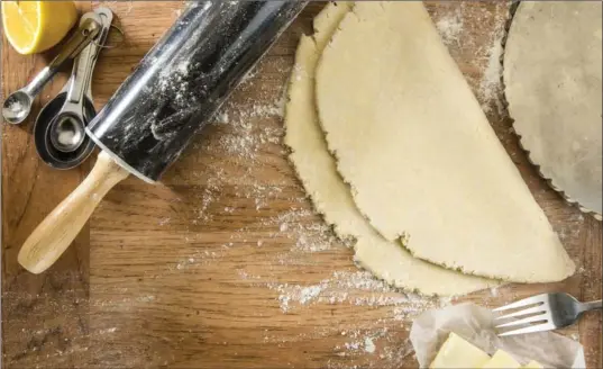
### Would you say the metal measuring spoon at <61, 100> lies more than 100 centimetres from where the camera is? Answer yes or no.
No

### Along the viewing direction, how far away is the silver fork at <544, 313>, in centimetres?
Approximately 67.9 centimetres

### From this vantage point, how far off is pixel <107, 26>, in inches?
Approximately 26.5 inches

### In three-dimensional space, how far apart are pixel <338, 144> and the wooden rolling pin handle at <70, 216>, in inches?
Approximately 7.9 inches

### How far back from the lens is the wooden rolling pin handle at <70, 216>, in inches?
Approximately 25.1 inches

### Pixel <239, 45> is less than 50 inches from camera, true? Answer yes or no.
Yes

